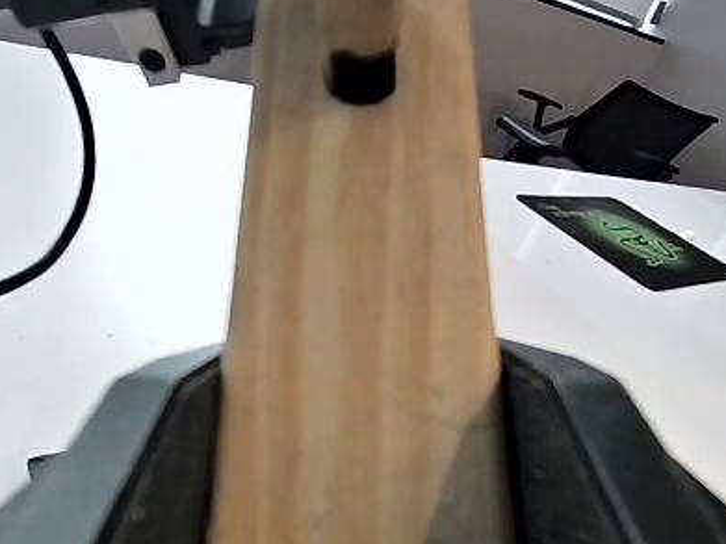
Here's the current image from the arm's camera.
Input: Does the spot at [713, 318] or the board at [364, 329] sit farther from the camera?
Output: The spot at [713, 318], I'd say.
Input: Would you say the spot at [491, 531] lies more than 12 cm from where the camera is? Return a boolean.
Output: False
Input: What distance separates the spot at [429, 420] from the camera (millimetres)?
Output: Maybe 77 mm.
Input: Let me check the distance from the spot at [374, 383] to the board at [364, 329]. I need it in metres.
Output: That's roughly 0.009 m.
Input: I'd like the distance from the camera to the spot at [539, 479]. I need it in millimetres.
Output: Looks like 68 mm.
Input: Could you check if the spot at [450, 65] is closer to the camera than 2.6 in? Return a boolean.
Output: False
